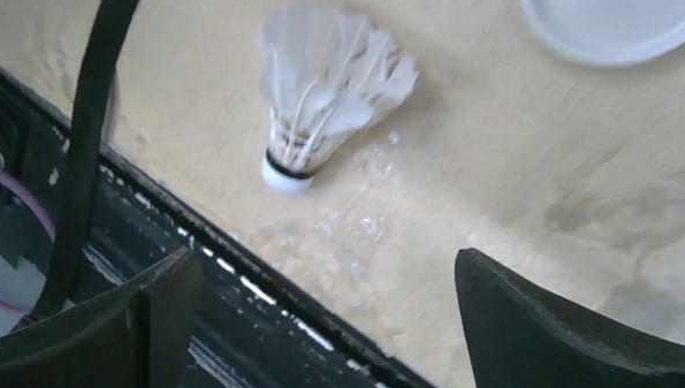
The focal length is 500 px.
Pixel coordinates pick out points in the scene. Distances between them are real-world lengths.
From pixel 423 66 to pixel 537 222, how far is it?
0.08 m

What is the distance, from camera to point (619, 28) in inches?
7.07

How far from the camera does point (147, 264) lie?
1.028 ft

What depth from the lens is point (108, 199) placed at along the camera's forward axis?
32.0cm

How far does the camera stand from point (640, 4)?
0.17 metres

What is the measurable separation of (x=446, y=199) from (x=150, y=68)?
186 millimetres

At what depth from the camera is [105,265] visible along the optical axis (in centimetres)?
32.9

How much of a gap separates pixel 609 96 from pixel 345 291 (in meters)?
0.15

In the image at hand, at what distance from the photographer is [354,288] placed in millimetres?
251

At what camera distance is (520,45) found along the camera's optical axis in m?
0.20

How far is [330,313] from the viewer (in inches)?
10.26

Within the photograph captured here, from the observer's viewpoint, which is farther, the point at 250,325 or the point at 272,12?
the point at 250,325

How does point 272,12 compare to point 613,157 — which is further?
point 272,12

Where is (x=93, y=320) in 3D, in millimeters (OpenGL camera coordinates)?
(-45, -23, -88)

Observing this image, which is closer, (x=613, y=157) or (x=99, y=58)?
(x=613, y=157)

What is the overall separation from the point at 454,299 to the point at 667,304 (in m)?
0.08

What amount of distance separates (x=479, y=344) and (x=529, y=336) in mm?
33

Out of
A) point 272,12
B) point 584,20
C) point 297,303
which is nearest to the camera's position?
point 584,20

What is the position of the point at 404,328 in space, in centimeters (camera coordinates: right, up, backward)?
(3.0, -6.6, -24.3)

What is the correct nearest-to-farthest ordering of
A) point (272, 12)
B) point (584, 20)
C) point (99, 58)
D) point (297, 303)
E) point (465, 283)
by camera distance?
point (465, 283)
point (584, 20)
point (272, 12)
point (297, 303)
point (99, 58)

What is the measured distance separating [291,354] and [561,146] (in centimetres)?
17.3

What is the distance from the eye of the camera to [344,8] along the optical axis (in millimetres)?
227

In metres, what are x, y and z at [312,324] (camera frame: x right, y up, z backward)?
(-0.016, -0.070, -0.266)
